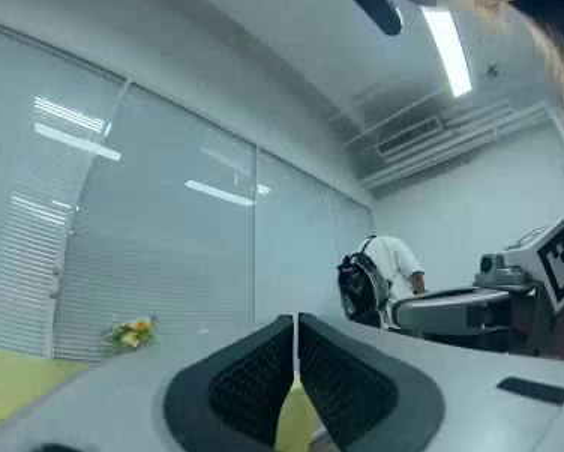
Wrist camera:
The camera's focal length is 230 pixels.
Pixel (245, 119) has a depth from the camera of 1.82 metres.
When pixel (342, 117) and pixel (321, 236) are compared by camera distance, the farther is pixel (342, 117).
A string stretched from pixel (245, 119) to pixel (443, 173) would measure 2.72 metres.
